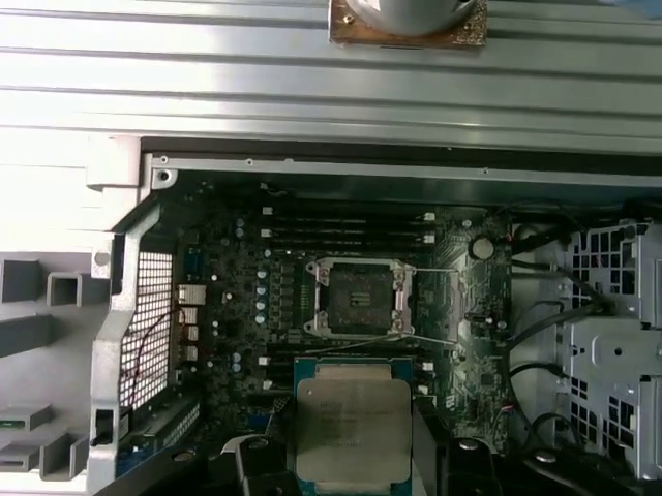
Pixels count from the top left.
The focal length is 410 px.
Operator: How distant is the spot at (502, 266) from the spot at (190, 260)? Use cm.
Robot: 29 centimetres
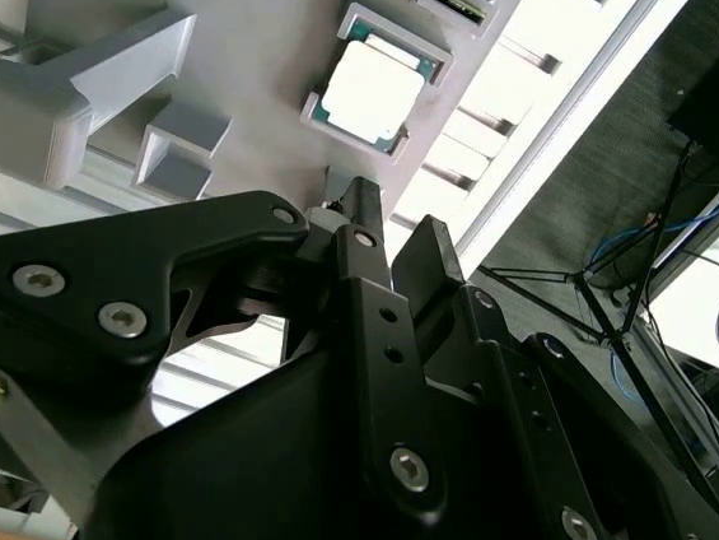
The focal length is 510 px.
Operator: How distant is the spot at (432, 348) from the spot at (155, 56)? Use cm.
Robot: 19 centimetres
